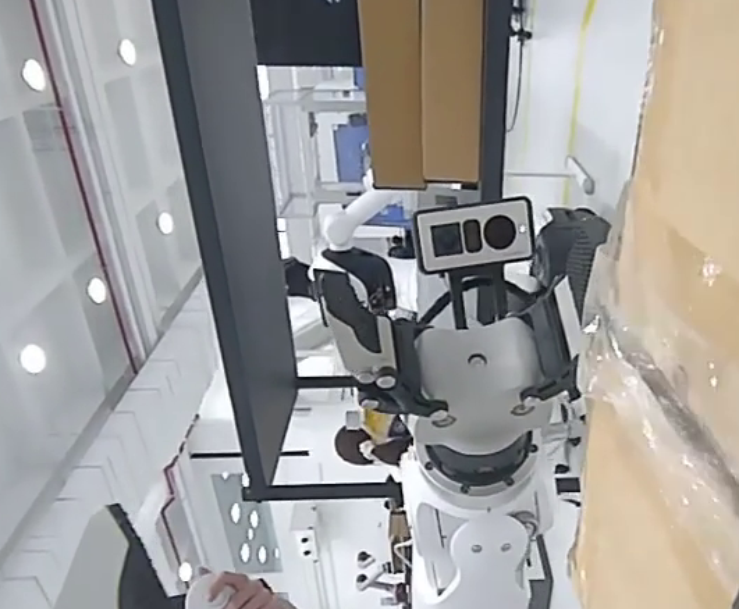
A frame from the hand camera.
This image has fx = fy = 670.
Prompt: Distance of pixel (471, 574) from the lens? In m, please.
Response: Close to 0.413 m.

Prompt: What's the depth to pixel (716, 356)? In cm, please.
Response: About 13.6 cm from the camera.

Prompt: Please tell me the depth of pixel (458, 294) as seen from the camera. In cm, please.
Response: Somewhere near 37.2 cm.

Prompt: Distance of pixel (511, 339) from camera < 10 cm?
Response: no

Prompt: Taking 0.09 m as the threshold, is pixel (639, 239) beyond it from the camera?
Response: yes

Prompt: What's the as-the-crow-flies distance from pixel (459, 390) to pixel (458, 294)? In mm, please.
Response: It comes to 74 mm.

